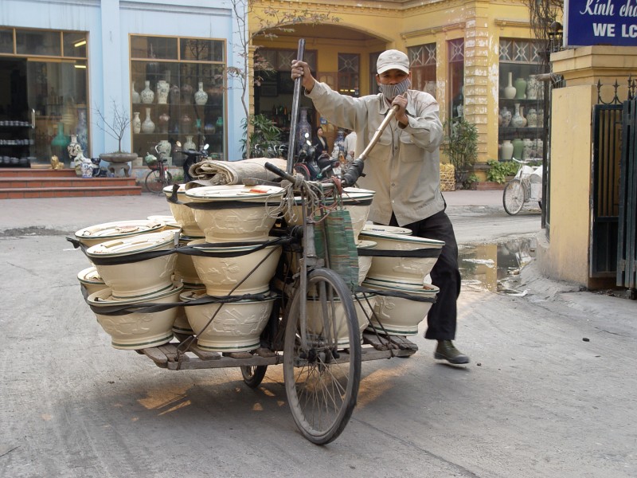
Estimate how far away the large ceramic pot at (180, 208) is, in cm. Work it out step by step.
Opposite edges: (172, 185), (193, 237)
Physical size ≈ 31.9 cm
Size in the image = √((193 − 172)² + (237 − 185)²) = 56 px
Focal length ≈ 830 px
Depth = focal length × physical size / size in the image = 830 × 31.9 / 56 = 472.8 cm
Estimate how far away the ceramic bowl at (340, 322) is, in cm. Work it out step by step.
Opposite edges: (306, 315), (372, 315)
Physical size ≈ 33.6 cm
Size in the image = 372 − 306 = 66 px
Depth = focal length × physical size / size in the image = 830 × 33.6 / 66 = 422.5 cm
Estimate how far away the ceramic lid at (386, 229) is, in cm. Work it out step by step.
Opposite edges: (363, 227), (411, 232)
Physical size ≈ 28.9 cm
Size in the image = √((411 − 363)² + (232 − 227)²) = 48 px
Depth = focal length × physical size / size in the image = 830 × 28.9 / 48 = 499.7 cm
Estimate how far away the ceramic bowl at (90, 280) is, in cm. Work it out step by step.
Opposite edges: (83, 269), (97, 291)
Physical size ≈ 15.2 cm
Size in the image = √((97 − 83)² + (291 − 269)²) = 26 px
Depth = focal length × physical size / size in the image = 830 × 15.2 / 26 = 485.2 cm
